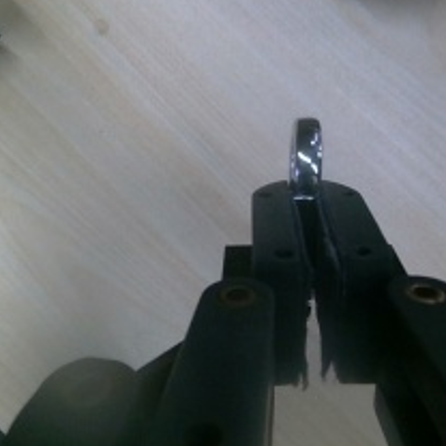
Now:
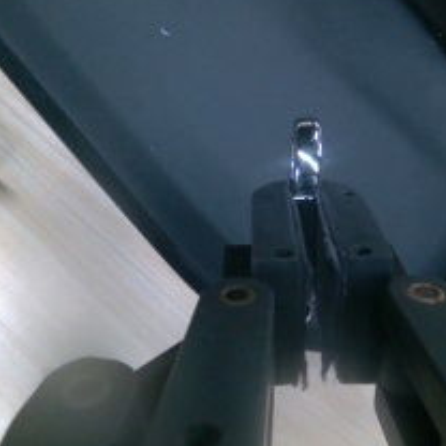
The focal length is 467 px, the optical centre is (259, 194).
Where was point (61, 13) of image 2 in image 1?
out of view
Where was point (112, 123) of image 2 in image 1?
out of view
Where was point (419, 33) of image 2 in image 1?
out of view
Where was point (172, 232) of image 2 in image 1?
out of view
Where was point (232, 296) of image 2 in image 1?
on the gripper
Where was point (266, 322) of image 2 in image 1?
on the gripper
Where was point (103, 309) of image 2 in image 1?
out of view
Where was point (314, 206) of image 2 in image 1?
on the gripper
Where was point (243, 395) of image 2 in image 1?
on the gripper
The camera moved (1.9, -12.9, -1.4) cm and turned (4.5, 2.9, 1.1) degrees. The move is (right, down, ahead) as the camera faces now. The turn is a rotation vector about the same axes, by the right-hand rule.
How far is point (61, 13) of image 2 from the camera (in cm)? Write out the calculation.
Same point in image 1: out of view, so can't triangulate
Depth ≈ 20.3 cm
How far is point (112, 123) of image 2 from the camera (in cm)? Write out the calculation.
Same point in image 1: out of view, so can't triangulate
Depth ≈ 20.3 cm
